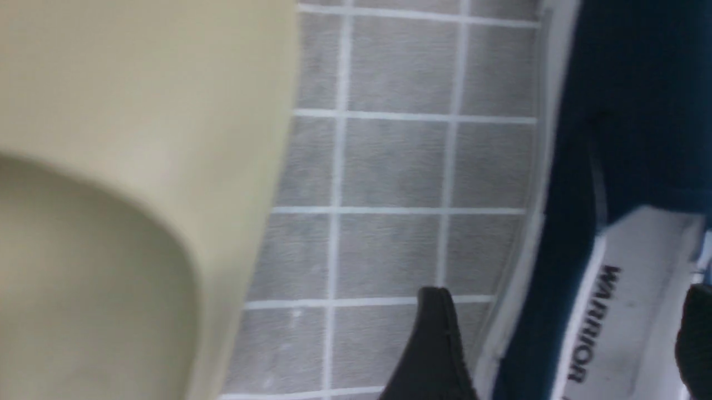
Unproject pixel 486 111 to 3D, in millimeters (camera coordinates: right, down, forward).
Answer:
(52, -42, 218)

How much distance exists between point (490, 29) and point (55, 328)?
0.685 feet

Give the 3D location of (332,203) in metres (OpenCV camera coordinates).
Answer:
(-0.014, -0.002, 0.215)

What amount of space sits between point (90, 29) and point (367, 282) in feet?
0.454

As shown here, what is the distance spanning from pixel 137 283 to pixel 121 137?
0.076 m

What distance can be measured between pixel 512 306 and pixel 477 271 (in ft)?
0.071

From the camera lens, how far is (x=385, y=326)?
22.5 cm

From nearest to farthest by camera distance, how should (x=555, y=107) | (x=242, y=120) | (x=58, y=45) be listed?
(x=58, y=45) < (x=242, y=120) < (x=555, y=107)

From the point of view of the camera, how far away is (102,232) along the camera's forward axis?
0.624 feet

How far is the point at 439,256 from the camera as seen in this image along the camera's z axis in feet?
0.734

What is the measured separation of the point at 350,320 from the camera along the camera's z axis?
223 mm

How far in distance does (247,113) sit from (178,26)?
34 mm

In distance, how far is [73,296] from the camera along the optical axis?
0.190 m

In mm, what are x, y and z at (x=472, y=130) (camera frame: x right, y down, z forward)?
(46, -34, 218)

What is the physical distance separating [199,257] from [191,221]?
0.012 meters

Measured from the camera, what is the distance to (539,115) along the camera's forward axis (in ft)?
0.716

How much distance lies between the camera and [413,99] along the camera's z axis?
0.213 meters

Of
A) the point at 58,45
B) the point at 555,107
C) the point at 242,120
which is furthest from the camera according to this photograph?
the point at 555,107

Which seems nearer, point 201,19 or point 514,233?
point 201,19

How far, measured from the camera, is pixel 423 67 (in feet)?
0.696

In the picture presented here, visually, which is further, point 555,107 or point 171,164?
point 555,107

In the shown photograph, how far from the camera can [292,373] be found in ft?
0.730
